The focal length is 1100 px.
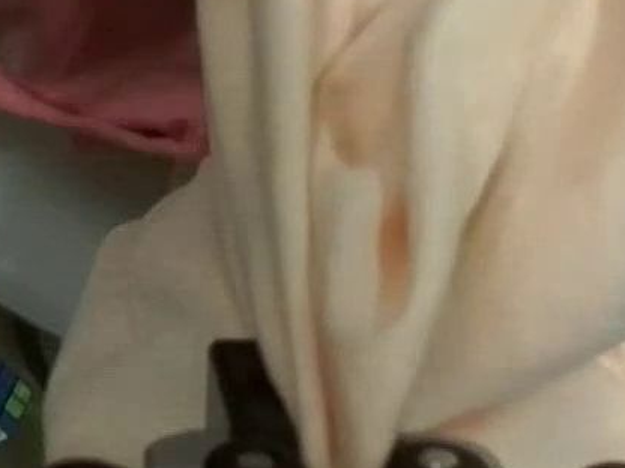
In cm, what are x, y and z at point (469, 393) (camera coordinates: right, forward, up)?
(2.0, 15.4, -2.2)

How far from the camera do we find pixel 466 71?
6.19 inches

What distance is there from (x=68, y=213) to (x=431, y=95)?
28.0cm

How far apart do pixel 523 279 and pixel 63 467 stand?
6.9 centimetres

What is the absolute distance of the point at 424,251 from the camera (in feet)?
0.500

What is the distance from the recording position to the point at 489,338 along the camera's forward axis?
0.155 metres

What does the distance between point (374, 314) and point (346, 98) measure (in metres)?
0.031

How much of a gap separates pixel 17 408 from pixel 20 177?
0.540 m

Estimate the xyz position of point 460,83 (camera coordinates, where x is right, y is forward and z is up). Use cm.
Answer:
(1.9, 15.6, 2.0)

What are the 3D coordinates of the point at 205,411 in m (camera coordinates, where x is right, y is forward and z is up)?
(-0.016, 0.168, -0.027)

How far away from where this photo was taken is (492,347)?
0.509ft

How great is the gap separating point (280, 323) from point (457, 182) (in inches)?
1.19

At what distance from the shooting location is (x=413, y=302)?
0.494 feet

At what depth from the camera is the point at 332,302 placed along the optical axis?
15.0cm

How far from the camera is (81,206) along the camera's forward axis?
41.9cm

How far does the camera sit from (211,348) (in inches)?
6.44

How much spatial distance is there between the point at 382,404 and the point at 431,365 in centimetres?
1.2

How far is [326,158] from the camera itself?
156 millimetres
